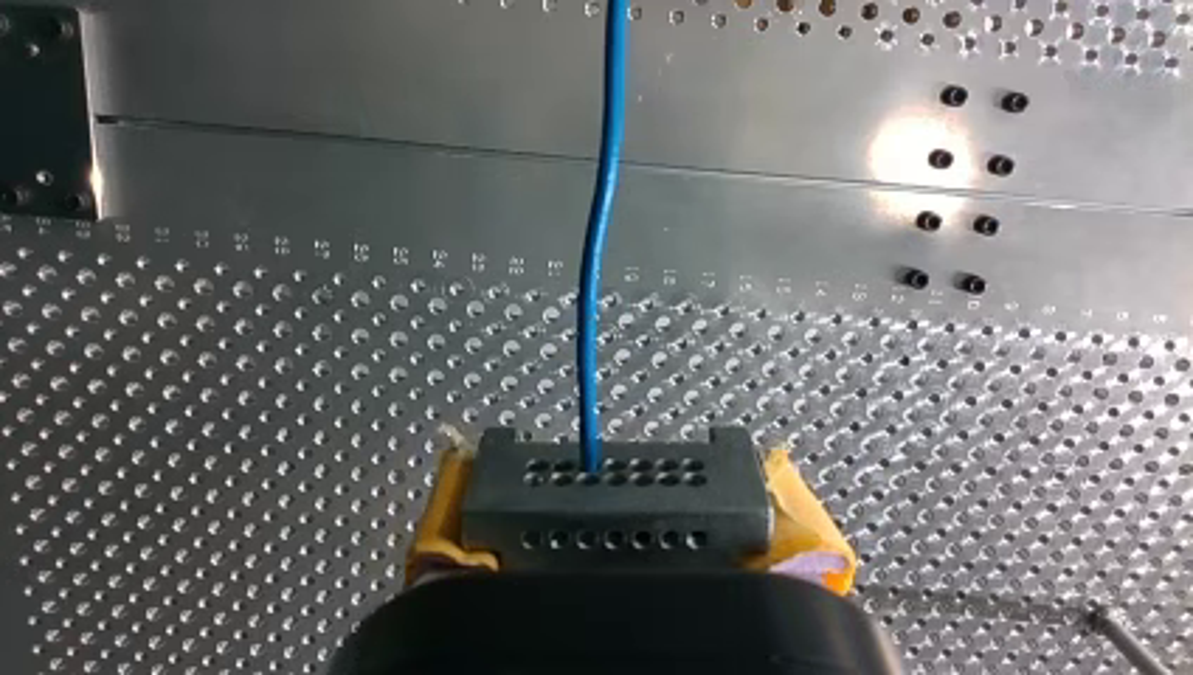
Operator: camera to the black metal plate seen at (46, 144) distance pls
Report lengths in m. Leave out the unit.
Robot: 0.415
